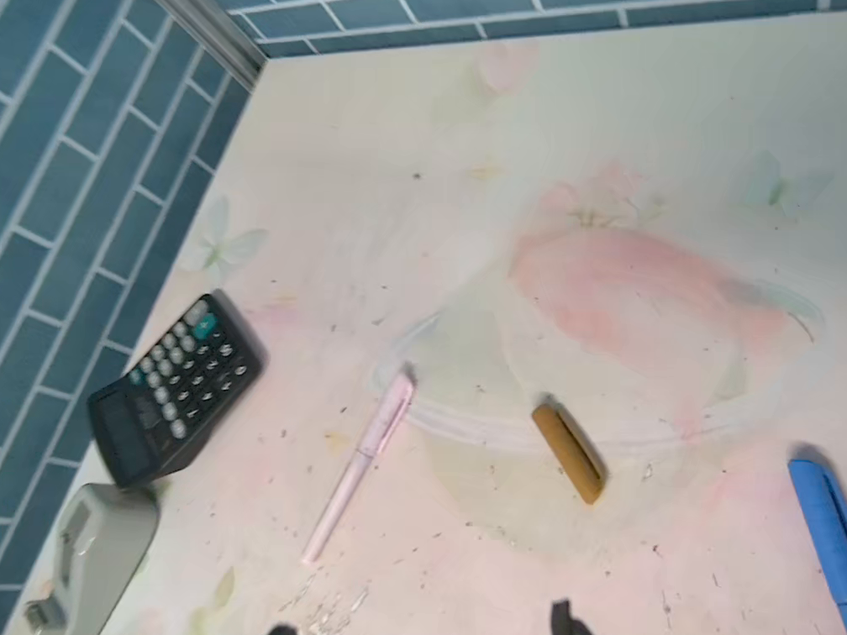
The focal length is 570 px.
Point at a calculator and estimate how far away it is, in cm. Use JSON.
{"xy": [155, 414], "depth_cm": 48.8}
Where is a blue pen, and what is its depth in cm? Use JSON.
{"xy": [833, 532], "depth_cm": 25.3}
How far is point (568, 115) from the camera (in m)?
0.41
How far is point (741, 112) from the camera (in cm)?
34.8
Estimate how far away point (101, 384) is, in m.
0.62
